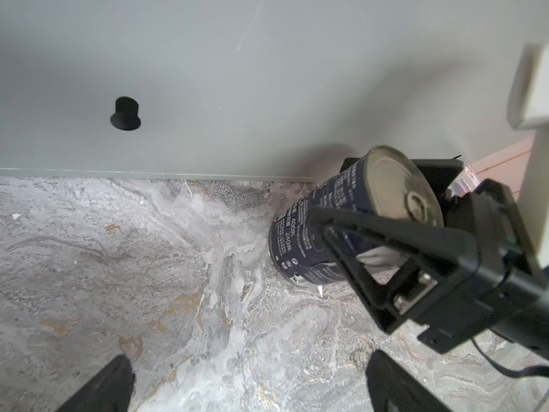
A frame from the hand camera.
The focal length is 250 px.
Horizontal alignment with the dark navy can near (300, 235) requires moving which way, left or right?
right
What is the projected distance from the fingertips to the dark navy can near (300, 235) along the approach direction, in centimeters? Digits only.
10.7
